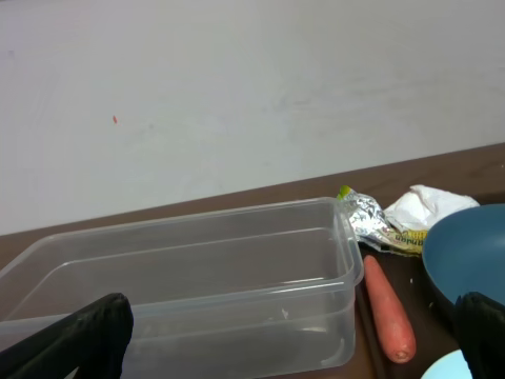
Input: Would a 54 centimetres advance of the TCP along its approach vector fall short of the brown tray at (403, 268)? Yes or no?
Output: no
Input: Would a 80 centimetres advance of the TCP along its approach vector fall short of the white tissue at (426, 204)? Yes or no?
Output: no
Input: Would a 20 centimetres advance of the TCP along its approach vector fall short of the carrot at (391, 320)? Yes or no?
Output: no
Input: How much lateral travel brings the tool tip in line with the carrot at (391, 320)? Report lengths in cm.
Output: right 8.1 centimetres
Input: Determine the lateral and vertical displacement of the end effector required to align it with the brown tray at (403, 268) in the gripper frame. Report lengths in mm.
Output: right 119 millimetres / down 170 millimetres
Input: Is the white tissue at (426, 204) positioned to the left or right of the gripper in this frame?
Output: right
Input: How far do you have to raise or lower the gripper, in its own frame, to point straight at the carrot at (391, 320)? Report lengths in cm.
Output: down 14.9 centimetres
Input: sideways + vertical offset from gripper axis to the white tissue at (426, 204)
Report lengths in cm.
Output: right 16.8 centimetres / down 13.6 centimetres
